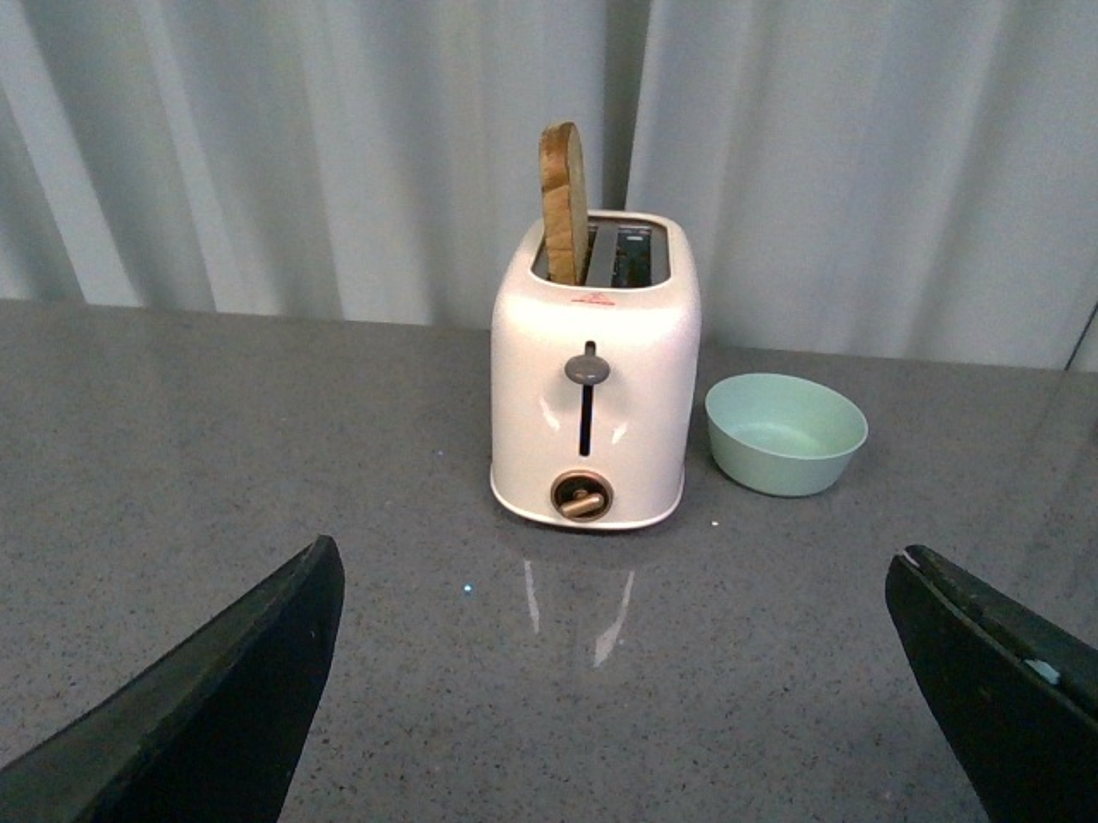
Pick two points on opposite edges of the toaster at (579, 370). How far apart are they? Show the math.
Physical size ≈ 12.1 cm
Edge pixels: (491, 370), (695, 370)
Size in pixels = 695 - 491 = 204 px
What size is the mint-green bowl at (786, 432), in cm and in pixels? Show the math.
Physical size ≈ 11.3 cm
Edge pixels: (711, 435), (865, 435)
Size in pixels = 865 - 711 = 154 px
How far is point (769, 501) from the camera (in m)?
0.498
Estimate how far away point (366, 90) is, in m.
0.607
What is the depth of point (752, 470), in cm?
48.9
